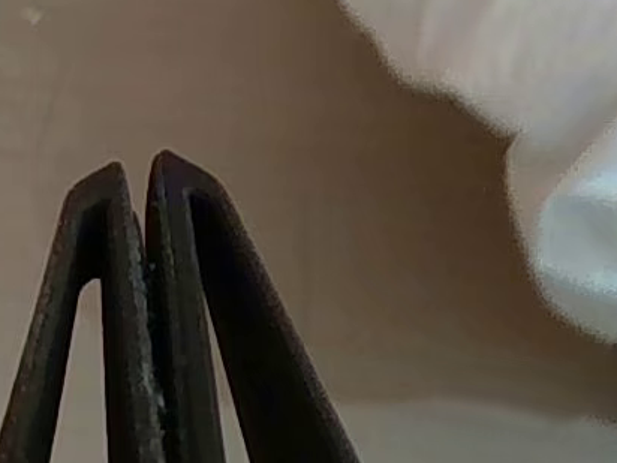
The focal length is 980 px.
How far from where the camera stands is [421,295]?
100.8 cm

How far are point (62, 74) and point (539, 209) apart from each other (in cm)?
73.7

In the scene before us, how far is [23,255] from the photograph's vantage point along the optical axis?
3.036 feet

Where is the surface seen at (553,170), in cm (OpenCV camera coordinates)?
(11.4, -3.0, 51.8)

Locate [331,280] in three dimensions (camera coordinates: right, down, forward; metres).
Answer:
(0.017, 0.048, 0.993)

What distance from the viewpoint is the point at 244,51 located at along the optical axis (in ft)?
3.995

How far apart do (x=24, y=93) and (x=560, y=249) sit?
28.36 inches

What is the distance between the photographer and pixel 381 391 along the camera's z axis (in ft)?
3.012

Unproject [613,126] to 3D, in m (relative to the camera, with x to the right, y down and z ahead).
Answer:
(0.131, -0.047, 0.485)

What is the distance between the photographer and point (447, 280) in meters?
1.028

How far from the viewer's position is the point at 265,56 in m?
1.216

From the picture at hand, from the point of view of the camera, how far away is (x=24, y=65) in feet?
3.660

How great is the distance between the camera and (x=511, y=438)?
91.7cm

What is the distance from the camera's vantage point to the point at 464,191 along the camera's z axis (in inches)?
44.27
